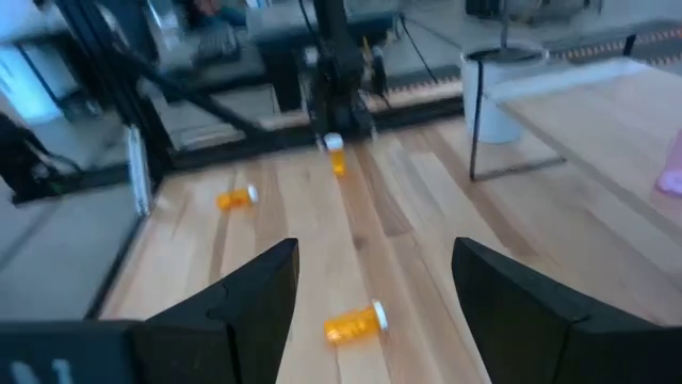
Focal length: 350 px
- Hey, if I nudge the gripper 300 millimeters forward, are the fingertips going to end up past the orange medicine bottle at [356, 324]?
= yes
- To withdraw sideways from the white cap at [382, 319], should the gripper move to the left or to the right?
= left
